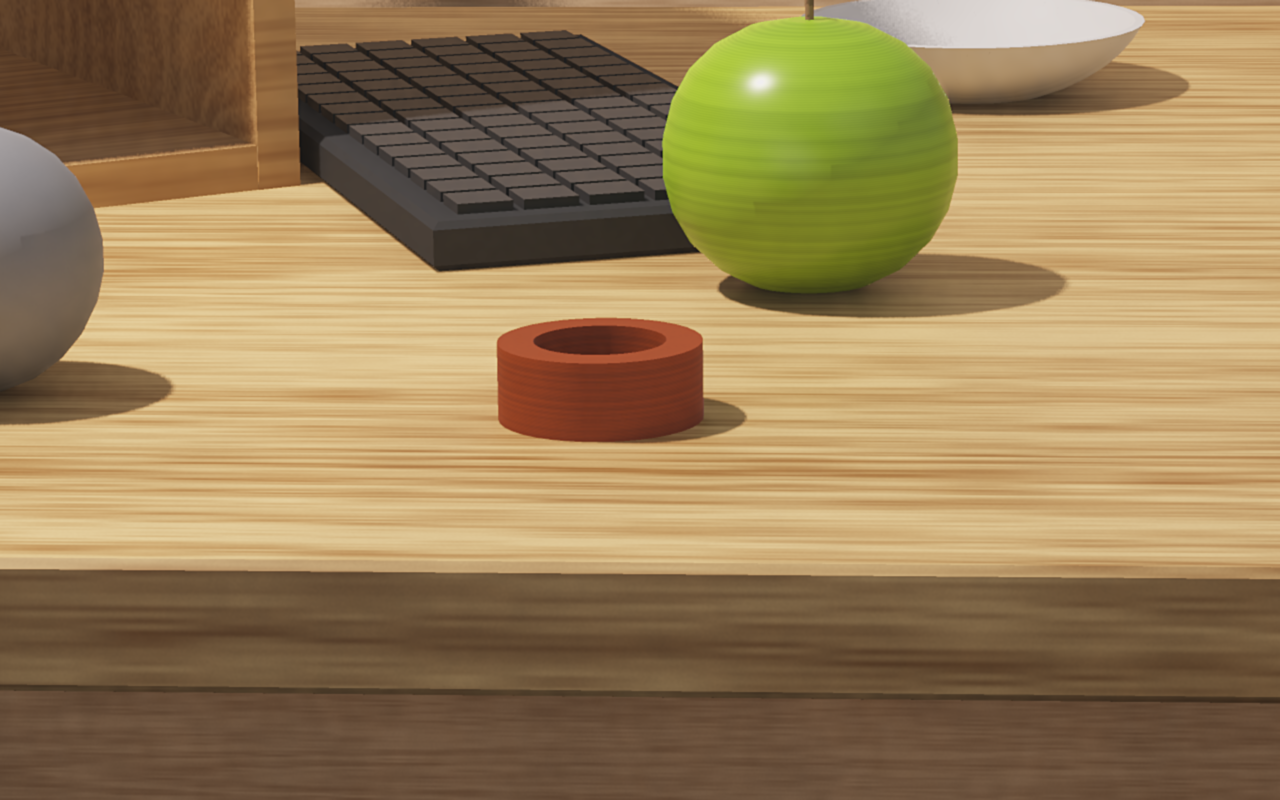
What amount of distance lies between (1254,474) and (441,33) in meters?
0.682

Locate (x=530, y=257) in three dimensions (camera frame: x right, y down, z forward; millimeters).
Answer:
(-30, -39, 1308)

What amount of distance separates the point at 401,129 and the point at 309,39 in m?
0.282

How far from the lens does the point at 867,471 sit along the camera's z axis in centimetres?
108.3

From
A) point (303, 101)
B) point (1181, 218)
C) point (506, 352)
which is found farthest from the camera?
point (303, 101)

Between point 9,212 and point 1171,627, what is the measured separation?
12.19 inches

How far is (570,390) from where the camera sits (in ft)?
3.644

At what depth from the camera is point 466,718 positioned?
1978 millimetres

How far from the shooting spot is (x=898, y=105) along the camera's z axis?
4.056 ft

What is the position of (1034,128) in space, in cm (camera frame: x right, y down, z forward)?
(12.5, -8.6, 150.4)

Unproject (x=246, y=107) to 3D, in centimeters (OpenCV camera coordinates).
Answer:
(-11.8, -8.8, 142.2)

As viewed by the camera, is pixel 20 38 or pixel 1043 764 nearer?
pixel 20 38

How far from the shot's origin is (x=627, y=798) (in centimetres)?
198.1

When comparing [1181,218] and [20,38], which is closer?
[1181,218]

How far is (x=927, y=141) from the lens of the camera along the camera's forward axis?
1241 millimetres

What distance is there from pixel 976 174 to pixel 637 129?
4.09 inches

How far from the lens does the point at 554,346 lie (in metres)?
1.144

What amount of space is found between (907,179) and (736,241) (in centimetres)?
4.8

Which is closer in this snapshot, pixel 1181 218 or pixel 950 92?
pixel 1181 218

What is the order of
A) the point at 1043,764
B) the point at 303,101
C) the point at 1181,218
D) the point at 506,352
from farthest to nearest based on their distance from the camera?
1. the point at 1043,764
2. the point at 303,101
3. the point at 1181,218
4. the point at 506,352

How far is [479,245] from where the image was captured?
1.303 m

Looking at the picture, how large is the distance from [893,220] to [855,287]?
29mm

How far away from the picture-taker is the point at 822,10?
5.230 ft
